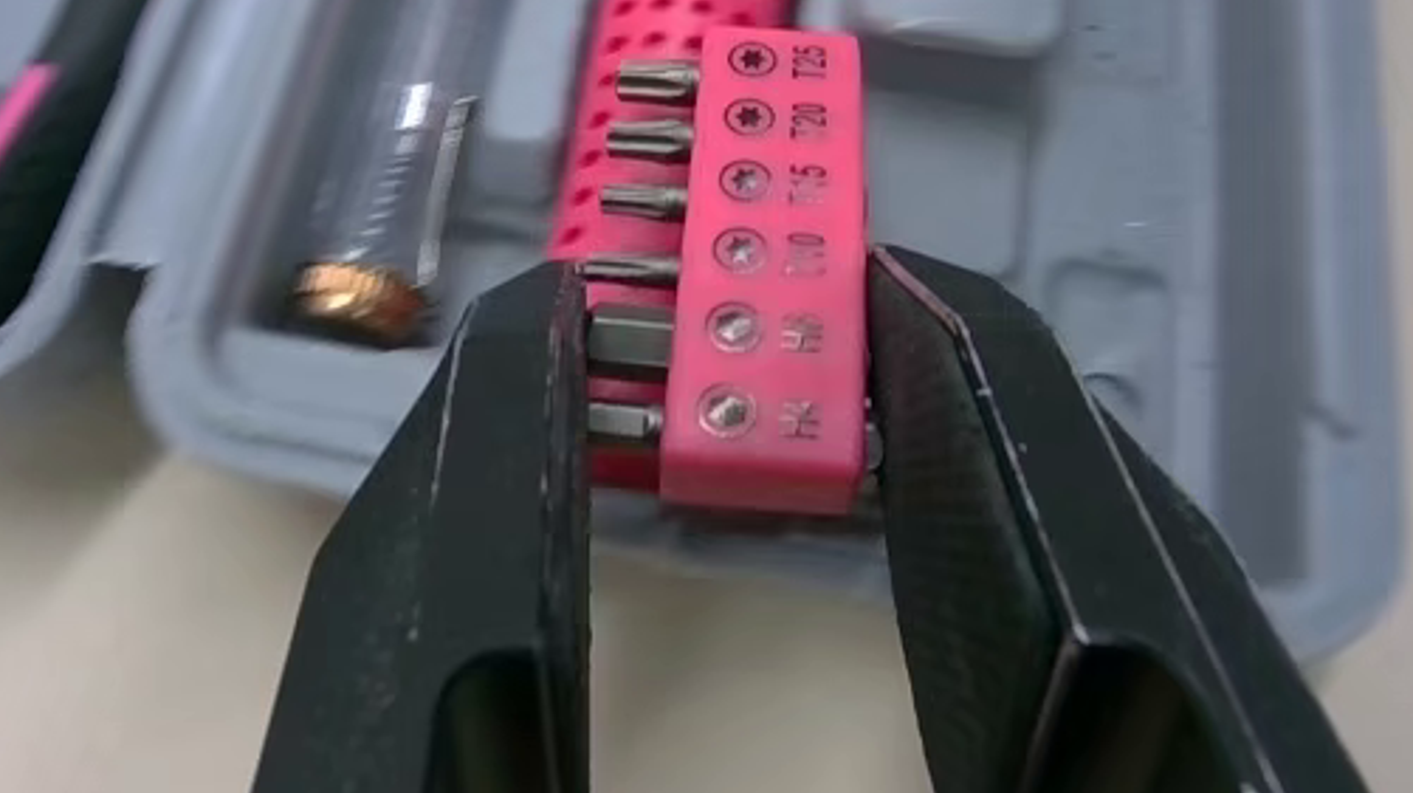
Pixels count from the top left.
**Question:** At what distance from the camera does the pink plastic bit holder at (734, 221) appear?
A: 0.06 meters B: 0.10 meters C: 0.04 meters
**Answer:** B

